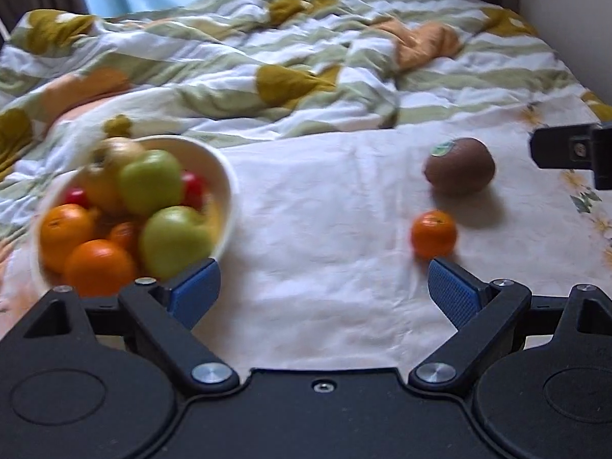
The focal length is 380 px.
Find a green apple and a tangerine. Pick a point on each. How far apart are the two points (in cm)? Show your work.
Green apple: at (175, 240), depth ~ 24.1 cm
Tangerine: at (435, 235), depth ~ 26.2 cm
Offset across the image ~ 18.0 cm
Depth offset = 26.2 - 24.1 = 2.1 cm
Distance = sqrt(offset across the image**2 + depth offset**2) = sqrt(18.0**2 + 2.1**2) = 18.1 cm
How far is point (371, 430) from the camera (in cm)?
4.9
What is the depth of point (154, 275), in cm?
24.2
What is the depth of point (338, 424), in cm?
5.1
